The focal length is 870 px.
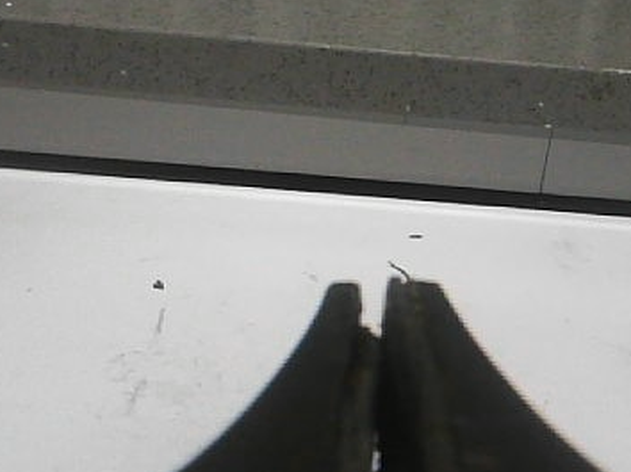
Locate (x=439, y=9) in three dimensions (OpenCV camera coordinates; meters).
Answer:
(0.082, -0.151, 0.568)

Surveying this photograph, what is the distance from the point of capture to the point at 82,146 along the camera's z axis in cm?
54.8

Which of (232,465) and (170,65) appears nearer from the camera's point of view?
(232,465)

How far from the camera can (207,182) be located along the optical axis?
54.5cm

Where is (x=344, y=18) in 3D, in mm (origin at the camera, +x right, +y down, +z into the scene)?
(18, -135, 535)

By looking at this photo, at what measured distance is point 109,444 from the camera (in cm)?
35.7

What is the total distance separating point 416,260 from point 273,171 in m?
0.128

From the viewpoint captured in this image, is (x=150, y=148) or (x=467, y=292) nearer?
(x=467, y=292)

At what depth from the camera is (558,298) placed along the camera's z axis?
1.486 feet

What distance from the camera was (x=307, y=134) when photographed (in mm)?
529

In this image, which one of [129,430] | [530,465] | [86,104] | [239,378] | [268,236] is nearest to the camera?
[530,465]

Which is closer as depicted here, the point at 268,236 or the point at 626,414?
the point at 626,414

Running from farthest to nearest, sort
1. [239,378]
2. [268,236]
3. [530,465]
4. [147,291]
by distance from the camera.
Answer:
[268,236]
[147,291]
[239,378]
[530,465]

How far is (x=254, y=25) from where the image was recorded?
51.4 cm

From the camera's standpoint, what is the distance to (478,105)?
502 millimetres

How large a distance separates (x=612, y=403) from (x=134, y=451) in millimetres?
201

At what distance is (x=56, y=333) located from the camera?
1.356 ft

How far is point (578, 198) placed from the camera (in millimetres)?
539

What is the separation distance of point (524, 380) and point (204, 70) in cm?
25.0

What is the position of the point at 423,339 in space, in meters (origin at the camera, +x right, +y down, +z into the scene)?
(0.013, 0.012, 0.104)

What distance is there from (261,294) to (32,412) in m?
0.121

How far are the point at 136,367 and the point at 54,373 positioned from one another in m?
0.033

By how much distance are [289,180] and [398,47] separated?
0.115 m
